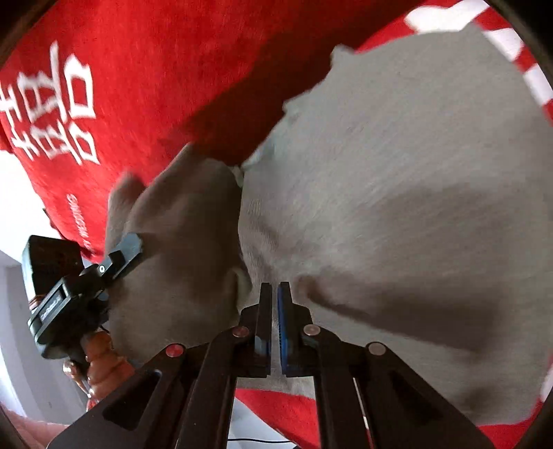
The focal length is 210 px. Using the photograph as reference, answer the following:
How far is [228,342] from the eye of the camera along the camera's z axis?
0.080 metres

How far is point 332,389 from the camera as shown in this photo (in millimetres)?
53

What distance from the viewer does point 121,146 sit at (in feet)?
0.664

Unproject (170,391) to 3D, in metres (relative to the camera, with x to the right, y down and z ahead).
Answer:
(-0.035, 0.054, 0.052)

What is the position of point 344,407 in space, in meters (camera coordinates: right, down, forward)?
(0.021, 0.052, 0.044)

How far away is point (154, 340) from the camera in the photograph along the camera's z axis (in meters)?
0.133

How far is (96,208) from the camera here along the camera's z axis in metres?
0.379

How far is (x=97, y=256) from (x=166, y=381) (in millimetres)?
901

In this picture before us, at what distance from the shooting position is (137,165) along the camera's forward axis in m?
0.237

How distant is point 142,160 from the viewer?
0.228 m

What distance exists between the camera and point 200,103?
164 millimetres

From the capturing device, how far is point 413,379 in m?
0.051

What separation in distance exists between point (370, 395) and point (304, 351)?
3.6 cm

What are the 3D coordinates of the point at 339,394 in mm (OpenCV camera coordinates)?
(21, 51, 50)

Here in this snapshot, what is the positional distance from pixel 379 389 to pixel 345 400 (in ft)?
0.049

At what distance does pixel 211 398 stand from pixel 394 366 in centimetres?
6.7

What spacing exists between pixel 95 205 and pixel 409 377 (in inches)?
22.53
